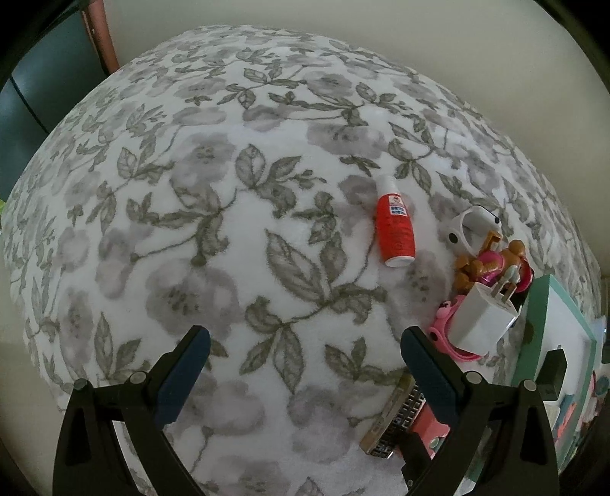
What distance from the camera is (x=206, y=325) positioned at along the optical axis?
142 millimetres

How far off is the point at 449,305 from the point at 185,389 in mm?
171

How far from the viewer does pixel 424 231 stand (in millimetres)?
175

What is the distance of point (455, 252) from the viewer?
0.170 meters

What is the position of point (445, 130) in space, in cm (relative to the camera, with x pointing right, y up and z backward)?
(17.7, 16.5, -21.9)

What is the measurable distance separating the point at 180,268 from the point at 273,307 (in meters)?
0.073

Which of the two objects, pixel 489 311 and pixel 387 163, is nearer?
pixel 489 311

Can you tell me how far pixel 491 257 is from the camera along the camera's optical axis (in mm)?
137

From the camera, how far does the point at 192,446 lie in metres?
0.114

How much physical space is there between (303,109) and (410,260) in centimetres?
18.4

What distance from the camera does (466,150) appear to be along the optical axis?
0.211 m

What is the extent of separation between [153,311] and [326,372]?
0.127m

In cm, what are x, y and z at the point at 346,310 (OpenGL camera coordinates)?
(2.8, -3.2, -15.2)

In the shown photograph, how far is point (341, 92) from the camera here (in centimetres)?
22.4

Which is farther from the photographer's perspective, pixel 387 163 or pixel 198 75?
pixel 198 75

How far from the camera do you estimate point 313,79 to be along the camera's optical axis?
0.756 feet

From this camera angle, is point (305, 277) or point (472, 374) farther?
point (305, 277)
